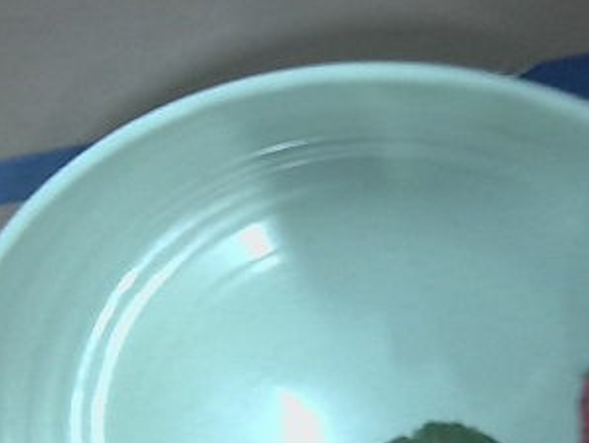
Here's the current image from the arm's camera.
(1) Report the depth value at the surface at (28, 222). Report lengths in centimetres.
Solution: 18.5 centimetres
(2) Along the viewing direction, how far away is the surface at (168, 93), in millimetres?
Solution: 198 millimetres
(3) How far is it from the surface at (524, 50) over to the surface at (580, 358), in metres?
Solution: 0.068 metres
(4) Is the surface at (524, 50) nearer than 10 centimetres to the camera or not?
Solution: no
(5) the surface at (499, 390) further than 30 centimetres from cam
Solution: no
